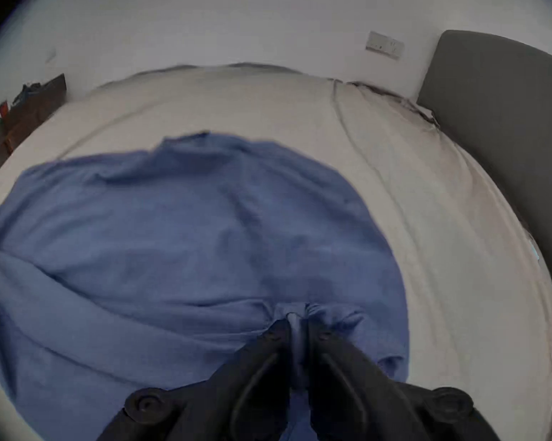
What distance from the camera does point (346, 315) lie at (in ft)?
0.346

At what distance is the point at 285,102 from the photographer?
374 millimetres

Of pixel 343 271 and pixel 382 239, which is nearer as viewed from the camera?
pixel 343 271

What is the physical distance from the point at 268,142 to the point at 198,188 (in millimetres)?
103

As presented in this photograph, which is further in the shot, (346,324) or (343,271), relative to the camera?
(343,271)

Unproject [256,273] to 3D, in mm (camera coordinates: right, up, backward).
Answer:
(-13, -34, -126)

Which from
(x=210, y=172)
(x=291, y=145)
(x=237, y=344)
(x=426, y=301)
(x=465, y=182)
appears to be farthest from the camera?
(x=465, y=182)

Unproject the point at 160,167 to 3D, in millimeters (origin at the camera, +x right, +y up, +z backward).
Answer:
(-116, 55, -180)

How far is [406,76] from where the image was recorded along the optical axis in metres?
0.711

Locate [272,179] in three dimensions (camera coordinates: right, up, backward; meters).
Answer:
(-0.004, 0.037, -0.186)

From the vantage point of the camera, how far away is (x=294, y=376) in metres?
0.077

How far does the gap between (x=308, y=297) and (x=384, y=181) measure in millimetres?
178

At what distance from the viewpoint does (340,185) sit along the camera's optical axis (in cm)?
18.9

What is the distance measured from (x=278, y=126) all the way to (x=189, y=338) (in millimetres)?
281

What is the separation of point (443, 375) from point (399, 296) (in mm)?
72

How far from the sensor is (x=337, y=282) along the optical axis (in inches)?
4.82

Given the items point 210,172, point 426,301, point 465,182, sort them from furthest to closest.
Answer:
point 465,182 → point 210,172 → point 426,301

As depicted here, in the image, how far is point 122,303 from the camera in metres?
0.102

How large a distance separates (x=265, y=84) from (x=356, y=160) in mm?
411

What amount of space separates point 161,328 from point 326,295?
0.335 feet

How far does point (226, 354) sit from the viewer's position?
0.091 metres

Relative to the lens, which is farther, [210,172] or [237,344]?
[210,172]

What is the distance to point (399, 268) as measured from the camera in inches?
5.33
